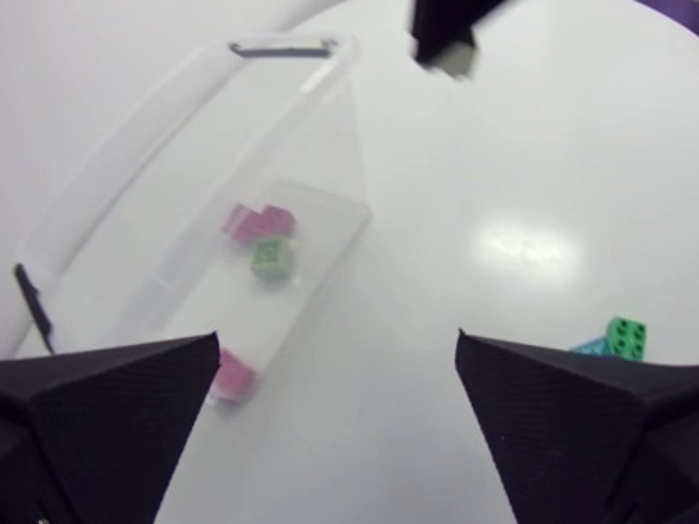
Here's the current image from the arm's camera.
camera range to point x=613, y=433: 46 mm
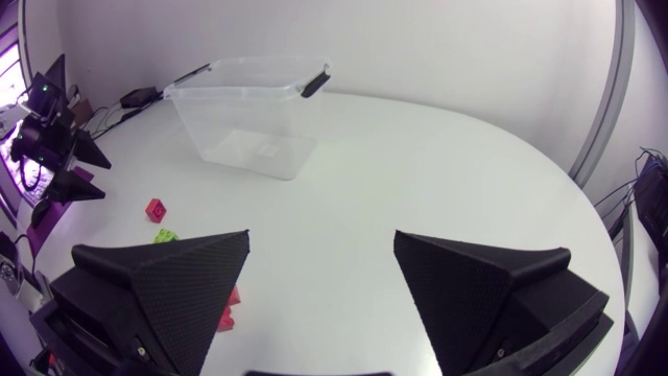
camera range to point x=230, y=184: 415 mm
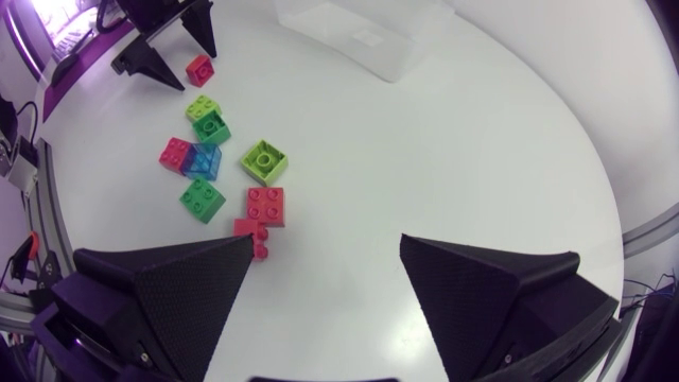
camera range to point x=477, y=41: 398 mm
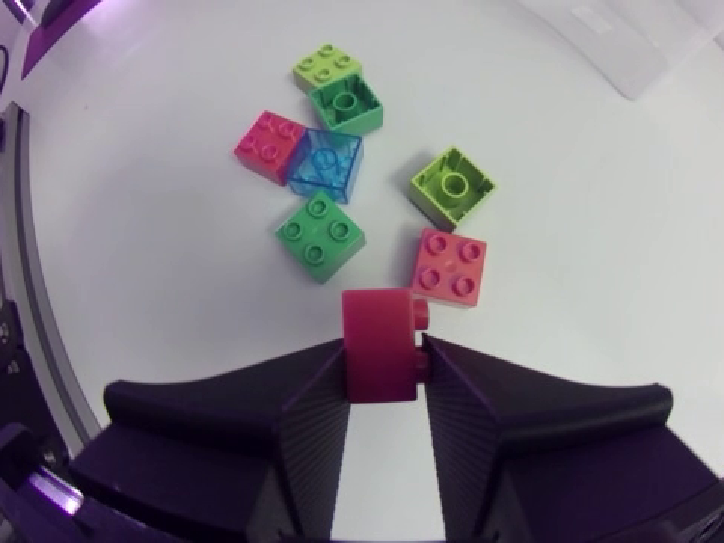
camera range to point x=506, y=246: 174 mm
